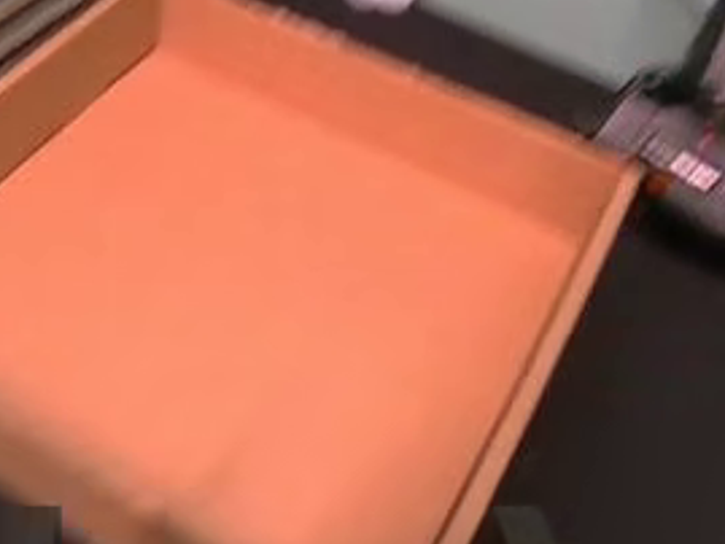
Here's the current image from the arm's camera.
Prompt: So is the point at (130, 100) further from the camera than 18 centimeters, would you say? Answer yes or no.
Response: yes

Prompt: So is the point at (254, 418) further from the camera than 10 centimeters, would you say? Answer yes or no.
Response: yes

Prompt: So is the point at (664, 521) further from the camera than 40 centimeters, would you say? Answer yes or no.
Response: no

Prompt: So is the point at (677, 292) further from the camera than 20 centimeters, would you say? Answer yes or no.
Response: yes

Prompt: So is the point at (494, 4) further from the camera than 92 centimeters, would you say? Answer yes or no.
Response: no

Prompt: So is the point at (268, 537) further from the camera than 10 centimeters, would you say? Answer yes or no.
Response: yes

